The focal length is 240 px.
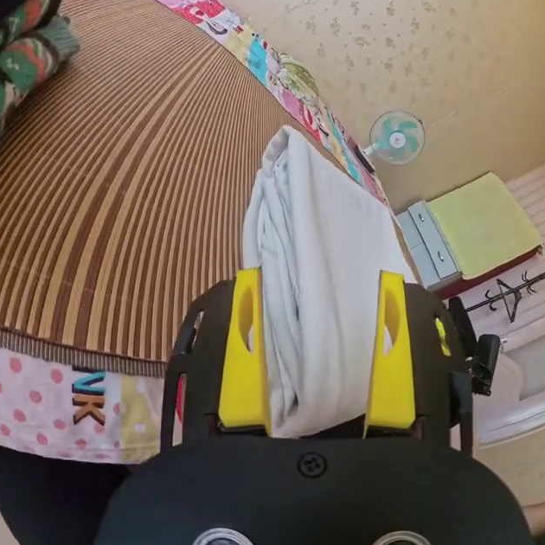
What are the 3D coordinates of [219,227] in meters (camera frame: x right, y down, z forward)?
(-0.056, -0.045, 0.250)

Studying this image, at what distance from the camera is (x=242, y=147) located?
361 mm

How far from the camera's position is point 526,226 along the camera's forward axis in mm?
1228

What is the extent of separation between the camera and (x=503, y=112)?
101.9 cm

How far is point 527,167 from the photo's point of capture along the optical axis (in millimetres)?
1379

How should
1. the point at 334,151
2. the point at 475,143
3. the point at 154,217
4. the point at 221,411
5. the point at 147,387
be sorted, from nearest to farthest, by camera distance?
the point at 221,411
the point at 147,387
the point at 154,217
the point at 334,151
the point at 475,143

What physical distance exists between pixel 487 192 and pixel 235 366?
2470mm

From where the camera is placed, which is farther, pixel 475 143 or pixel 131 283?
pixel 475 143

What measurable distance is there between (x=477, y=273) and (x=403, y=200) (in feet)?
2.96

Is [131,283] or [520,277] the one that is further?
[520,277]

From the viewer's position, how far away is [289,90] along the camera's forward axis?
84.1cm

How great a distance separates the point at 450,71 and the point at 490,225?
50.37 inches

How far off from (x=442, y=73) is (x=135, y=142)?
5.679 feet

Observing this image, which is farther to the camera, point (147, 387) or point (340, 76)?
point (340, 76)

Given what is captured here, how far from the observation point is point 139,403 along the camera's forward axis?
5.22 inches

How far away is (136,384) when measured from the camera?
134mm

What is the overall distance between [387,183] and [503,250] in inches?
44.31

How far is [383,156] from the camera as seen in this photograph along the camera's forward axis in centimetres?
127.1

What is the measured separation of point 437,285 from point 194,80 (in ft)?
6.62

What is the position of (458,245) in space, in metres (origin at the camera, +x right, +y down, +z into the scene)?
(1.518, -0.236, 1.610)

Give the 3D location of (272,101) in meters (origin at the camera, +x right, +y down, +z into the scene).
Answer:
(-0.020, -0.488, 0.604)

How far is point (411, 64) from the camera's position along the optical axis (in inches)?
36.96

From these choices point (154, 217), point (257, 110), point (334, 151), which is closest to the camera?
point (154, 217)
